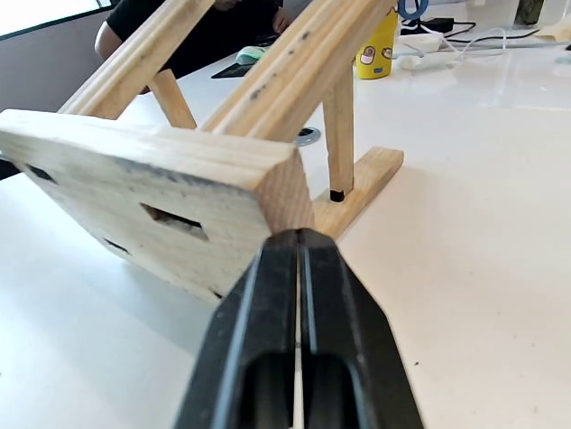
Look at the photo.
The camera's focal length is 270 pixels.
| the spot at pixel (69, 344)/the spot at pixel (151, 182) farther from lens | The spot at pixel (69, 344). |
| the spot at pixel (417, 117) z-depth | 0.38 m. |
| extra depth of the spot at pixel (444, 327) over the spot at pixel (494, 397) | 0.03 m. |
| the spot at pixel (331, 202) depth estimate | 0.25 m. |
| the spot at pixel (552, 278) distance to camera | 0.17 m. |
